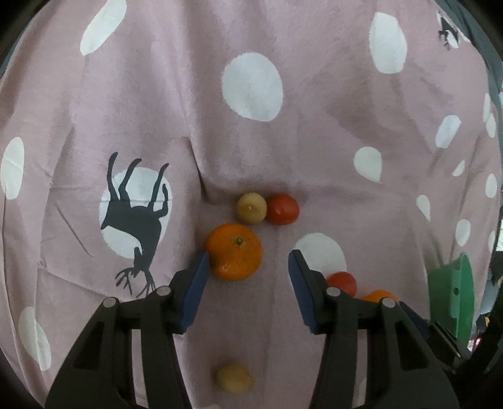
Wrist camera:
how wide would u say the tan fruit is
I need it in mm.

25 millimeters.

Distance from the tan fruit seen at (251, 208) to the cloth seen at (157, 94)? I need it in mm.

116 millimeters.

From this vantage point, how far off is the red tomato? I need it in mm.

156 millimeters.

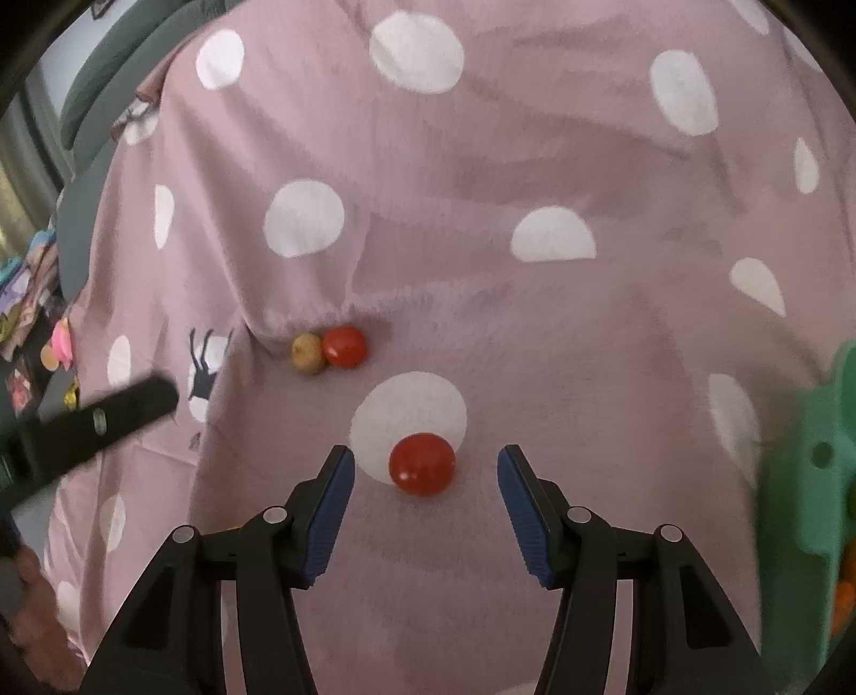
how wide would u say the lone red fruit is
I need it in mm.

30 millimeters.

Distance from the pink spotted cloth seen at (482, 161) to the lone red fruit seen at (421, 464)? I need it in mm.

200 millimeters.

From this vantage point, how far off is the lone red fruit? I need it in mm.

141 millimeters.

